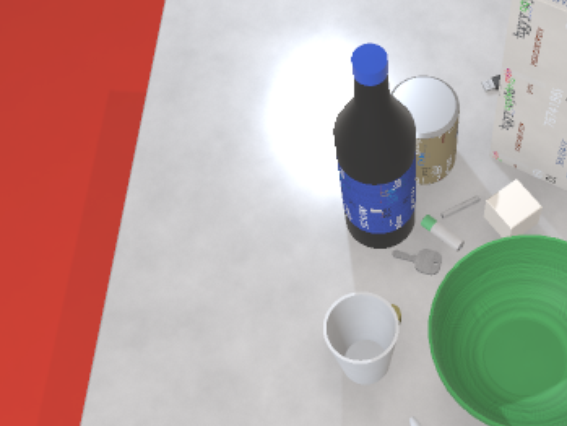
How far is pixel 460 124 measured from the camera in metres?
1.147

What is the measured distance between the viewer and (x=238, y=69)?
3.975 ft

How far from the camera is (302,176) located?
1.141 meters

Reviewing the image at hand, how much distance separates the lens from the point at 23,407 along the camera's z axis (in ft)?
5.789

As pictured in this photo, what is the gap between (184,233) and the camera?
3.701 ft

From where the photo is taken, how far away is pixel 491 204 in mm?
1055

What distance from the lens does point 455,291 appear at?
1009 mm

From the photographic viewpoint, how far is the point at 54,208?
6.307 feet

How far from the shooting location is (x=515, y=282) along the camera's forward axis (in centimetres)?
103.1

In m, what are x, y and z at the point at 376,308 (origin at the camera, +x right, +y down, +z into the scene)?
(0.089, 0.091, 0.976)
